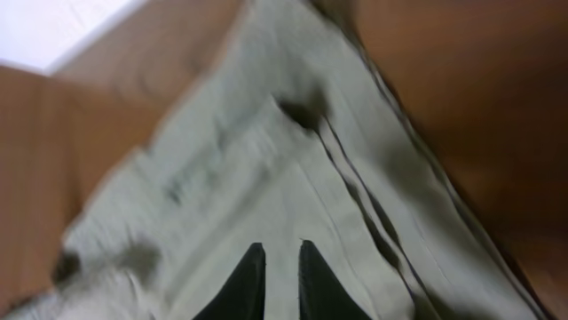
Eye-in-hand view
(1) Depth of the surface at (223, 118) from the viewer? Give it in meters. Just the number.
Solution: 0.219
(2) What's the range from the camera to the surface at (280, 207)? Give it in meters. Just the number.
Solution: 0.175
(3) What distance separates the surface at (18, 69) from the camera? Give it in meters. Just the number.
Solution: 0.695
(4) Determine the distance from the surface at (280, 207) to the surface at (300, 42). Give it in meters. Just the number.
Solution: 0.101
